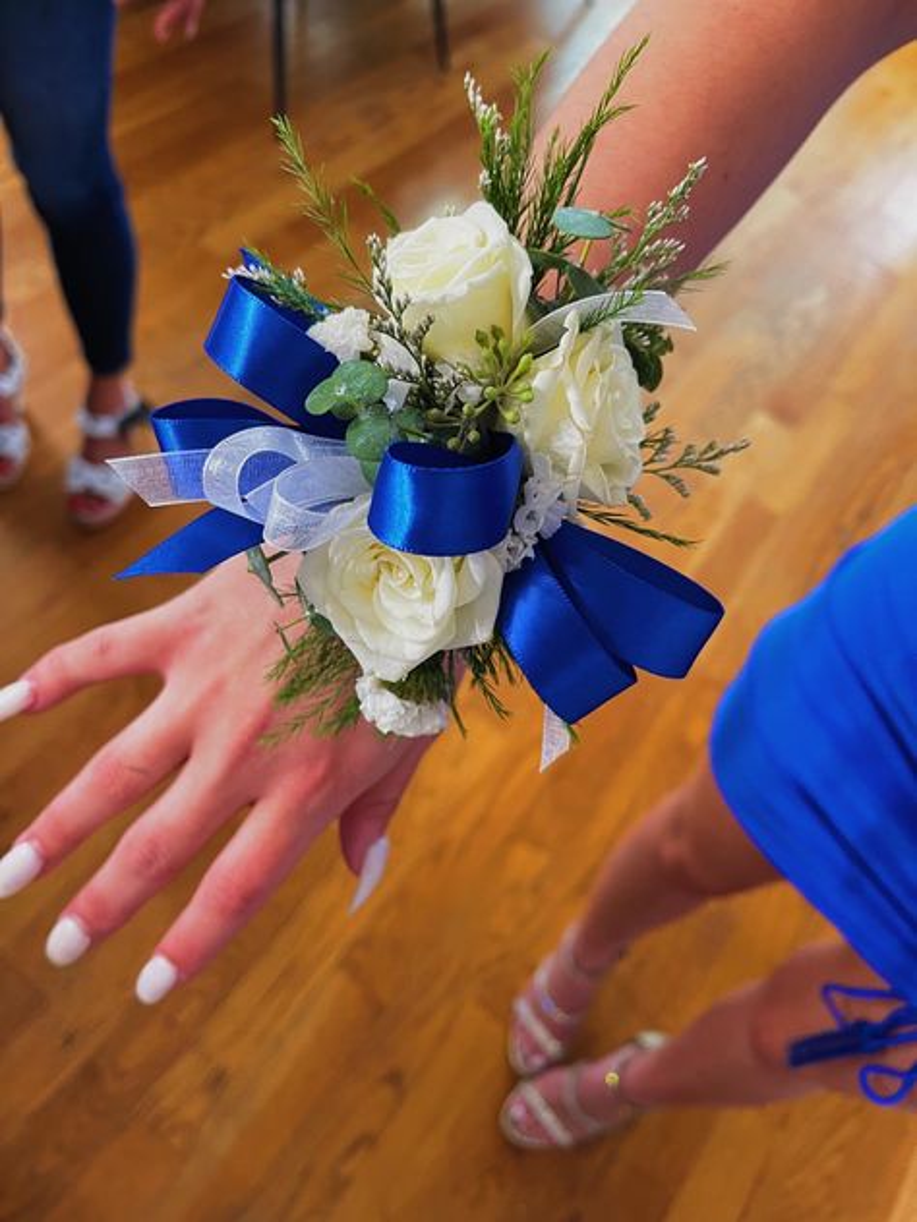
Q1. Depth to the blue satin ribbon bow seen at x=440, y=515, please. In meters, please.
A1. Roughly 0.313 meters from the viewpoint.

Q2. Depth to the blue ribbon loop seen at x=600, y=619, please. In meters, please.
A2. Roughly 0.343 meters from the viewpoint.

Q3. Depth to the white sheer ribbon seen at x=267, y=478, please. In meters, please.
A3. Roughly 0.335 meters from the viewpoint.

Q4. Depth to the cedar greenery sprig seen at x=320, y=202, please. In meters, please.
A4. Roughly 0.319 meters from the viewpoint.

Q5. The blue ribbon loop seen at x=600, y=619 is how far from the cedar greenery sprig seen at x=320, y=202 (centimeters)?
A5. Looks like 11.4 centimeters.

